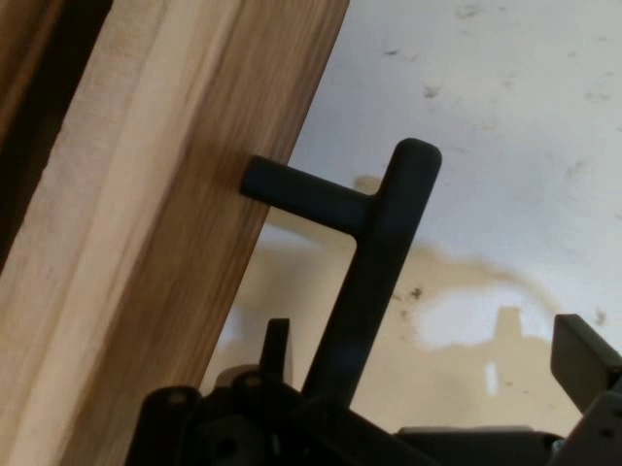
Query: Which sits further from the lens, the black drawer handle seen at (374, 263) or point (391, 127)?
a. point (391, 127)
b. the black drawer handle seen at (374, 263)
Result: a. point (391, 127)
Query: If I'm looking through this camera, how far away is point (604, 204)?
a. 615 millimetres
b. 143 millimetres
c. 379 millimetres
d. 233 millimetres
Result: d. 233 millimetres
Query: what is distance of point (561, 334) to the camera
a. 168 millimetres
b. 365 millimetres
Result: a. 168 millimetres
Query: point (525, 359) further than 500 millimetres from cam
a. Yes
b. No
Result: b. No
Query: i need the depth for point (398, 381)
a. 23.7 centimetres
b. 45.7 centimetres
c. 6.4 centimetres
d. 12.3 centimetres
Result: a. 23.7 centimetres
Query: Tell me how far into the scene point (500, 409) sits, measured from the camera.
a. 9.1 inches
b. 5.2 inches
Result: a. 9.1 inches
